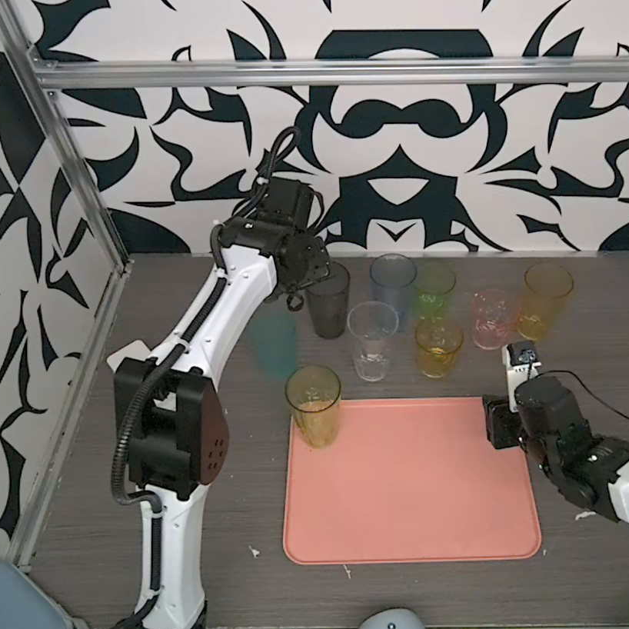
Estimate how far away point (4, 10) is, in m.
0.869
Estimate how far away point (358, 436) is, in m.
1.022
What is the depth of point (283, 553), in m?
0.839
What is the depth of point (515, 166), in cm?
113.6
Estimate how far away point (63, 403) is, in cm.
106.9
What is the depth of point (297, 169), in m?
1.136
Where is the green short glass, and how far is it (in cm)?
(434, 281), 107.7 cm
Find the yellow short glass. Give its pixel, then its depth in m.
(439, 340), 1.052 m
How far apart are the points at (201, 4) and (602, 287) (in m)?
0.938
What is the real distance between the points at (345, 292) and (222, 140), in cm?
37.1
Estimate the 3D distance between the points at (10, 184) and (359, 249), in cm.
65.6
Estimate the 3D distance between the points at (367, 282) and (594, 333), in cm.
46.2
